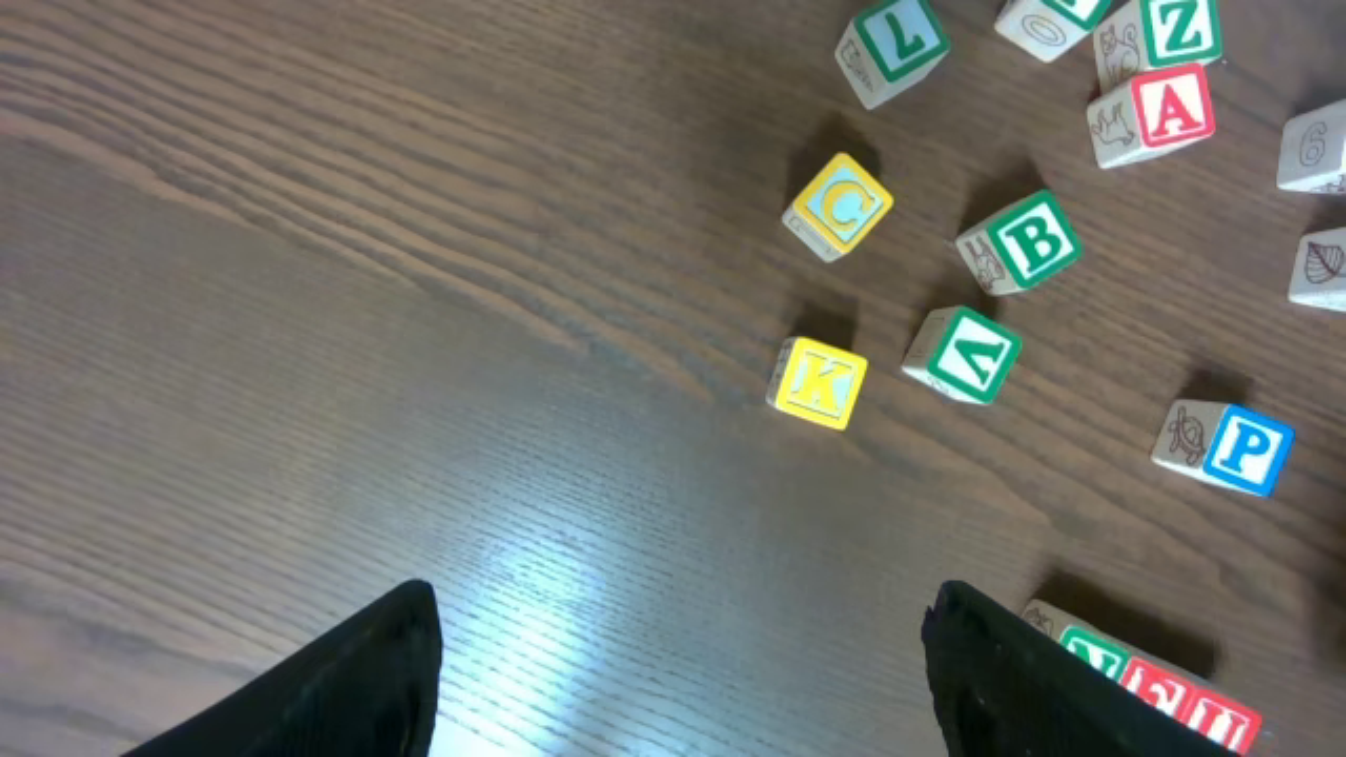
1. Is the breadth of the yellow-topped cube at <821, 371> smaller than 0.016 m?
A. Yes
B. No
B. No
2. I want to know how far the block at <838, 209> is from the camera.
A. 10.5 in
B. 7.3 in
A. 10.5 in
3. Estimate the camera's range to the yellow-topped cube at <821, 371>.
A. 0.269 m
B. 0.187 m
A. 0.269 m
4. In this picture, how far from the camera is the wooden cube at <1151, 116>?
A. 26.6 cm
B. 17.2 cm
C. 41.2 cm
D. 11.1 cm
A. 26.6 cm
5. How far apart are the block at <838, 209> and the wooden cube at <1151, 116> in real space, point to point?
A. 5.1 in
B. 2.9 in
A. 5.1 in
